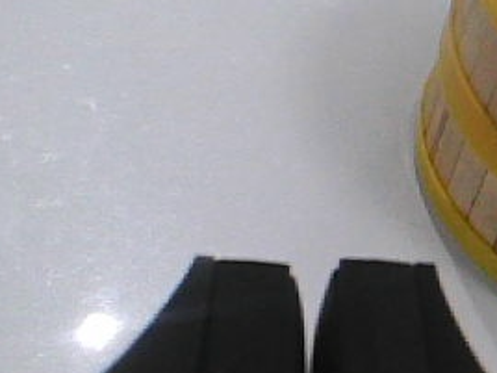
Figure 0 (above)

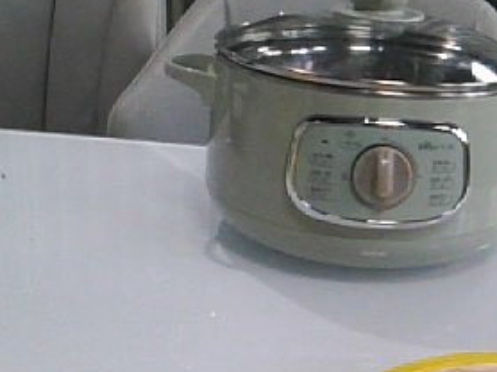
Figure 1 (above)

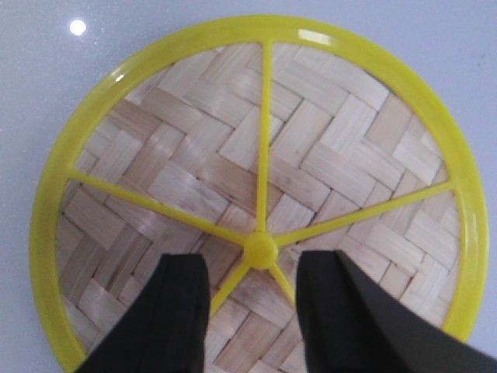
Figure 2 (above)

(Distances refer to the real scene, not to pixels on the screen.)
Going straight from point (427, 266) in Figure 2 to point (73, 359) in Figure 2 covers 170 mm.
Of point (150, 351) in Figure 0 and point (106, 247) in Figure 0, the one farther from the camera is point (106, 247) in Figure 0.
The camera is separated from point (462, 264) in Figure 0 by 412 mm.
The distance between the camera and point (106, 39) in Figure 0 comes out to 490 mm.
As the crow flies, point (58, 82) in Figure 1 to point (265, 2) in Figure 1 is 621 mm.
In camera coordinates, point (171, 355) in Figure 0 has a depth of 93 mm.
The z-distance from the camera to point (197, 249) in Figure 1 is 655 mm.
